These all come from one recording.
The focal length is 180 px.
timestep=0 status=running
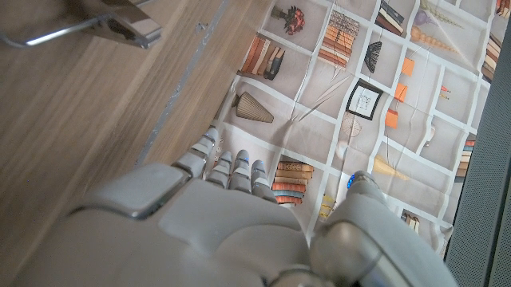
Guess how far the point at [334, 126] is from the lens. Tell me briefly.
Roughly 567 mm from the viewpoint.
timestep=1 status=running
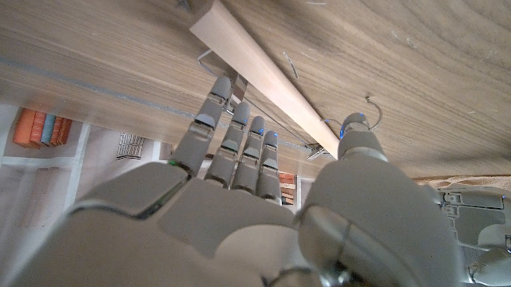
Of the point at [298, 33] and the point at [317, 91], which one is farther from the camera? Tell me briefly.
The more distant is the point at [317, 91].
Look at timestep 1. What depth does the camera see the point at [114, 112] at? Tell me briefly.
It's roughly 379 mm from the lens.
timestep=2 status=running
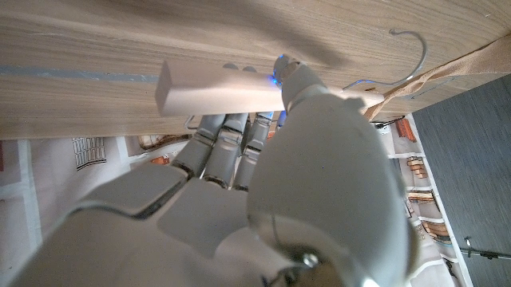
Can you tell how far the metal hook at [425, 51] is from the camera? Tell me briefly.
Somewhere near 332 mm.
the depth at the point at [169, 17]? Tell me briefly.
About 199 mm from the camera.
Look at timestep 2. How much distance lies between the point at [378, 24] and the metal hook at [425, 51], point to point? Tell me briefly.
Somewhere around 152 mm.
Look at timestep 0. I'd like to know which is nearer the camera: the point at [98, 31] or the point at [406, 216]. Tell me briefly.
The point at [98, 31] is nearer the lens.
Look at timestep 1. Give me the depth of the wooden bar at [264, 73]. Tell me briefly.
Its depth is about 172 mm.
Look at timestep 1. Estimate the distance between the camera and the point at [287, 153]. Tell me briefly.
The camera is 458 mm from the point at [287, 153].
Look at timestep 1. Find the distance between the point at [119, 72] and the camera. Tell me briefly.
Depth: 244 mm.
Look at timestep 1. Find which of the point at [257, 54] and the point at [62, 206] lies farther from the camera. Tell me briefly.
I think the point at [62, 206].
